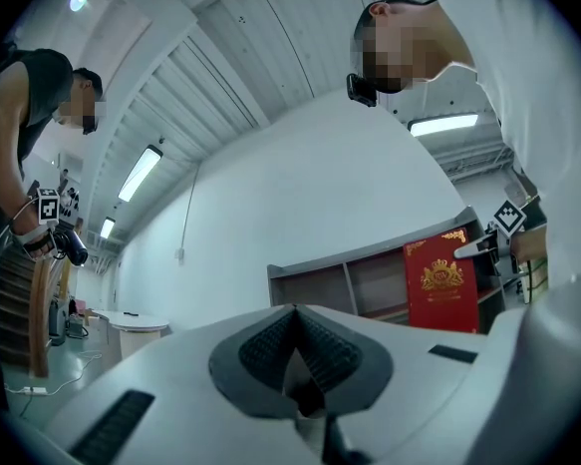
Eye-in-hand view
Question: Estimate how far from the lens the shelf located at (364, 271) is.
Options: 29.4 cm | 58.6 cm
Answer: 58.6 cm

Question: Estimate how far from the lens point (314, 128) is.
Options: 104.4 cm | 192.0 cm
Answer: 104.4 cm

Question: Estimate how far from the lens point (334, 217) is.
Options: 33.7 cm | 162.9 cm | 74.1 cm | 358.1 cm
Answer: 74.1 cm

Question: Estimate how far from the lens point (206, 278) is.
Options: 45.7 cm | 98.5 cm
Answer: 98.5 cm

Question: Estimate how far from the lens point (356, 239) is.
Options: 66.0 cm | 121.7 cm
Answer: 66.0 cm

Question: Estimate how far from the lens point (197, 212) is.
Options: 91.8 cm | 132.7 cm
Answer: 132.7 cm

